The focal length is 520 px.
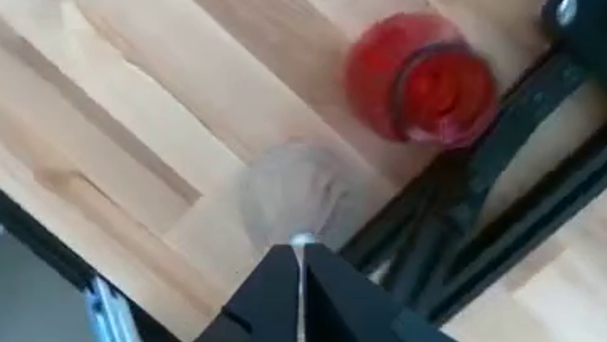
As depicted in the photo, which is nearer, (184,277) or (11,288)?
(184,277)

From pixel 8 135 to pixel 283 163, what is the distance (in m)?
0.184

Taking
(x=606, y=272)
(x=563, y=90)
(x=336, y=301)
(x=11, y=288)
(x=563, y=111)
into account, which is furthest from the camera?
(x=11, y=288)

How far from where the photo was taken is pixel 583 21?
0.278m

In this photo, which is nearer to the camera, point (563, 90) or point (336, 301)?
point (336, 301)

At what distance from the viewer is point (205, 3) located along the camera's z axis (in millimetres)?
304

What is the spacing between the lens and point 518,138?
288 mm

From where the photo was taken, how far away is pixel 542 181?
322 millimetres

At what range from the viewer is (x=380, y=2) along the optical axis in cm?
30.2

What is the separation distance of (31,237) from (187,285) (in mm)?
115

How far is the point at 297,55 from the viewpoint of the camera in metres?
0.311

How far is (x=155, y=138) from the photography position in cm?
32.5

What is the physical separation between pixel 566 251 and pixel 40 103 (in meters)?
0.344

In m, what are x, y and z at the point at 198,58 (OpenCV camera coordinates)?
(-0.064, -0.068, 0.312)

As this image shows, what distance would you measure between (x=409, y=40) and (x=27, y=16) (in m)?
0.234

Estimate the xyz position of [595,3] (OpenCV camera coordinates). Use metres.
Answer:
(0.145, -0.084, 0.277)

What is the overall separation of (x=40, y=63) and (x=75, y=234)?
116 mm

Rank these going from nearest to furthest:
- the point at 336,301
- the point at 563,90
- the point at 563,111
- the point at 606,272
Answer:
the point at 336,301 → the point at 563,90 → the point at 563,111 → the point at 606,272

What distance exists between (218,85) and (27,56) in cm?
12.4

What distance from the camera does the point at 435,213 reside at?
0.267 meters

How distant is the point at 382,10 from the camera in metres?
0.303

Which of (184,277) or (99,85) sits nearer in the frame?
(99,85)

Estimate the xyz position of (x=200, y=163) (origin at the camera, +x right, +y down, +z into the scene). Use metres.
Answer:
(-0.067, -0.005, 0.329)
